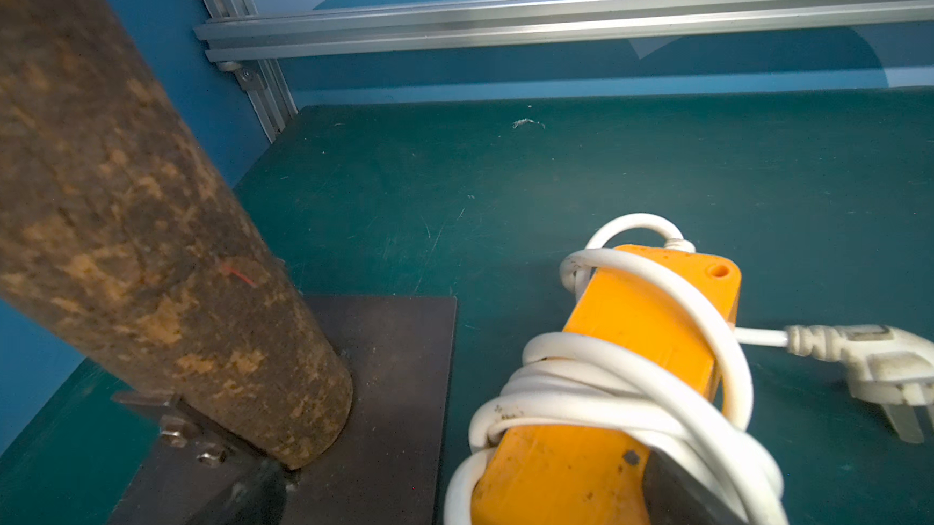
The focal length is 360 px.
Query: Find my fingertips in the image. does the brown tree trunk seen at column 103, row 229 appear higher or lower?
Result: higher
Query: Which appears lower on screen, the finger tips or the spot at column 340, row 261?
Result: the finger tips
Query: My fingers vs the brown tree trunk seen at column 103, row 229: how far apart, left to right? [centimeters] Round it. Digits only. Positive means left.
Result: 7
